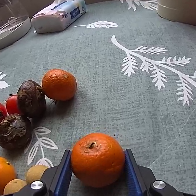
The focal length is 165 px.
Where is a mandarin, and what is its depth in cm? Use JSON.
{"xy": [98, 163], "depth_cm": 10.3}
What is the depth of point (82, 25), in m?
0.328
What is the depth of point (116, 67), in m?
0.206
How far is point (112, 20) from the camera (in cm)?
31.5
